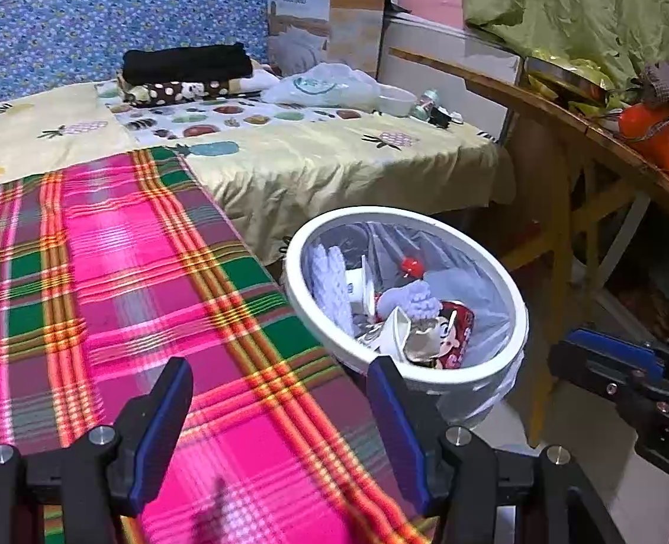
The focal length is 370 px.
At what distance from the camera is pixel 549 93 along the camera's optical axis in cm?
71.6

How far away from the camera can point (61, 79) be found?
0.923m

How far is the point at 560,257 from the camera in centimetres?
62.6

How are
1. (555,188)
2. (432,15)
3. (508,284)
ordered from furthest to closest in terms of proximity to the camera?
(432,15), (555,188), (508,284)

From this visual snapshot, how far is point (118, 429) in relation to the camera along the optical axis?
0.231ft

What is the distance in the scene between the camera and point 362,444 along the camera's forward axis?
0.204 metres

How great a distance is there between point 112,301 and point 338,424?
193mm

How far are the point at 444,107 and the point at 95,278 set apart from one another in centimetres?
131.1

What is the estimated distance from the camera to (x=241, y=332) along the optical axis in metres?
0.254

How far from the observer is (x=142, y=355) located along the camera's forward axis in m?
0.216

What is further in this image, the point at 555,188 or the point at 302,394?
the point at 555,188

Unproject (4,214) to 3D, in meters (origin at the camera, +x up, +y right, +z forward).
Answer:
(0.069, -0.380, 0.291)

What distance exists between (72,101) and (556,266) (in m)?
1.438

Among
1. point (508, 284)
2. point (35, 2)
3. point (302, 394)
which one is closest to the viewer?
point (302, 394)

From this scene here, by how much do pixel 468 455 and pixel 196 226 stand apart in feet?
1.073

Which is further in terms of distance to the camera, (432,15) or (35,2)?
(432,15)

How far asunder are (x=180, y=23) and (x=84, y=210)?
1.231m

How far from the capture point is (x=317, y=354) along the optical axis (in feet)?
0.824

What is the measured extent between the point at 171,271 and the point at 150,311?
4.7 centimetres

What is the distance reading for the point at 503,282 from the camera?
0.360 m

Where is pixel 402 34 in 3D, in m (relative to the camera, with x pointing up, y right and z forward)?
(0.945, 0.309, 1.227)

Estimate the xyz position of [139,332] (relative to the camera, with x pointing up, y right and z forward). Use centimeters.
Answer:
(-4.4, -13.7, 23.0)

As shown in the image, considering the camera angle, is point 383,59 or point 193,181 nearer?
point 193,181
